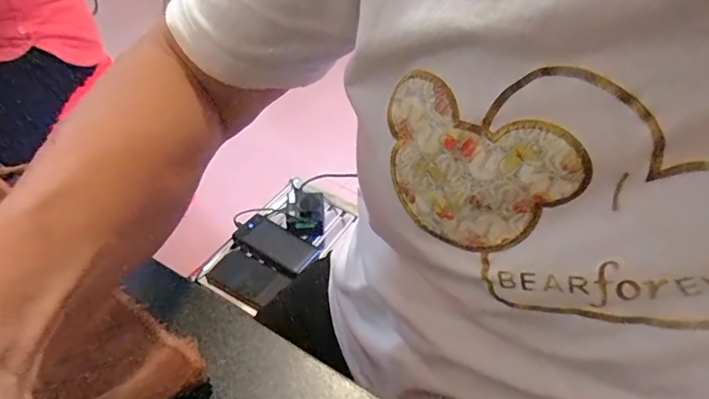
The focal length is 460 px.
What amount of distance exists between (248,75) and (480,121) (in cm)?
14.7

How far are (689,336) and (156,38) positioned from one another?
1.035 ft

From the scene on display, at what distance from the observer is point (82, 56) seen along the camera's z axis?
3.007 feet

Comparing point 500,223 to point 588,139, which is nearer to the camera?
point 588,139

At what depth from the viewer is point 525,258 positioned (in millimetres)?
219

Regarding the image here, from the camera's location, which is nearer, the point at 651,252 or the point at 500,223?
the point at 651,252

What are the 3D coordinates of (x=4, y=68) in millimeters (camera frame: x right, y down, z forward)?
(-619, -233, 811)

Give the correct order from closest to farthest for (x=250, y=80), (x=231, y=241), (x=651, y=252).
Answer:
(x=651, y=252) < (x=250, y=80) < (x=231, y=241)

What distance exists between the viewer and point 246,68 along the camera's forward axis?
274mm

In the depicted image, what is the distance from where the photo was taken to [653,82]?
6.91 inches

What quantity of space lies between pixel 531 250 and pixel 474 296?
0.046m

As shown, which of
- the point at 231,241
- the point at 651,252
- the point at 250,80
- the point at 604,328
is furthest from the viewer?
the point at 231,241

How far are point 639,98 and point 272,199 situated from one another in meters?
0.831

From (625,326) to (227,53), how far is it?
24.6cm

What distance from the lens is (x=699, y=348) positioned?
18.9 cm

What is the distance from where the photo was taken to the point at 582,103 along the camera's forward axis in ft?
0.624

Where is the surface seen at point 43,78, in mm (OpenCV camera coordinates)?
(-595, -231, 876)

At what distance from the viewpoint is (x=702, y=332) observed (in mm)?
187

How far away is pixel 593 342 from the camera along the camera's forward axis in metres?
0.219

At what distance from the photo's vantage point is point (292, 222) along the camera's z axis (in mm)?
848

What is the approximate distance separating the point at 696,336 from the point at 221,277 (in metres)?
0.725

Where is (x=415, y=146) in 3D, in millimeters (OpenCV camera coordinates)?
(31, -27, 230)

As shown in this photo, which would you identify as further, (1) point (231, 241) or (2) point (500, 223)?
(1) point (231, 241)
